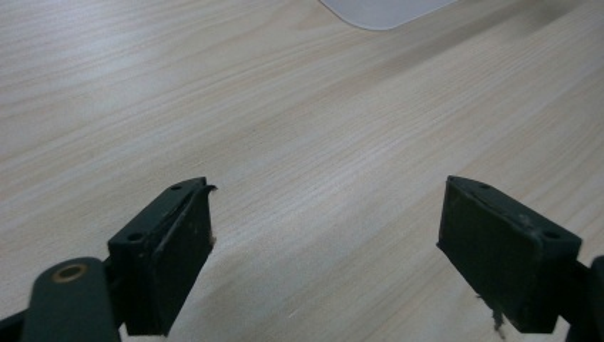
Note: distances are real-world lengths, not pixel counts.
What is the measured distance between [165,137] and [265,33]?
9.7 cm

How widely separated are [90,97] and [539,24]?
324 mm

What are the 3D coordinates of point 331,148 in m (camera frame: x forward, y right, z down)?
(0.174, 0.016, -0.013)

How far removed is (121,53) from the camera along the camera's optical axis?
18.5cm

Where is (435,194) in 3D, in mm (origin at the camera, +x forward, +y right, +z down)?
(168, 72, 13)

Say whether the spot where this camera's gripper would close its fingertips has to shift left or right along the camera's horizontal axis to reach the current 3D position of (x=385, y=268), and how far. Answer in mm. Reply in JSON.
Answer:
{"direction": "right", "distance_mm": 31}

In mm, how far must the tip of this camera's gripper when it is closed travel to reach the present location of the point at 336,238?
48

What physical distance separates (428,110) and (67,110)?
0.685ft

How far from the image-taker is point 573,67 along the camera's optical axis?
0.224m

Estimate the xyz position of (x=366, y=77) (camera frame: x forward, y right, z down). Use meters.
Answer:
(0.198, 0.041, -0.060)

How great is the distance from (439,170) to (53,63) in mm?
231

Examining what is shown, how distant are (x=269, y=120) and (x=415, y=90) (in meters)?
0.096

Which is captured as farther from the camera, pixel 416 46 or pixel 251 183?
pixel 416 46

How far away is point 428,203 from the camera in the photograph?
166mm

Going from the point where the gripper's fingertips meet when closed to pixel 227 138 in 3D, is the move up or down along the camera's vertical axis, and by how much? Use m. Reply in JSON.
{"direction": "up", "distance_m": 0.025}

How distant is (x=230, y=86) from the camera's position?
0.184 m

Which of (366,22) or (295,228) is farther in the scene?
(366,22)

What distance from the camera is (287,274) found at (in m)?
0.144

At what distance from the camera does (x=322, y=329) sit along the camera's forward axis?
137mm

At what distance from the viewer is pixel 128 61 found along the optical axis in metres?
0.183

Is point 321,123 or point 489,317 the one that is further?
point 321,123

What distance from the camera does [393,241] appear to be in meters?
0.155

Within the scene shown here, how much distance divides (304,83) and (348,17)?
0.069m

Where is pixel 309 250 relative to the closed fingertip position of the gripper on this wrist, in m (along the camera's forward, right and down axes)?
(0.036, -0.006, 0.031)

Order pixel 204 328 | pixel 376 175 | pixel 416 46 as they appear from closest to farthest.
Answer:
pixel 204 328 < pixel 376 175 < pixel 416 46

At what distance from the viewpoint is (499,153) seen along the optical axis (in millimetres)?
183

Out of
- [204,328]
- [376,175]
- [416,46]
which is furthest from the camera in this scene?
[416,46]
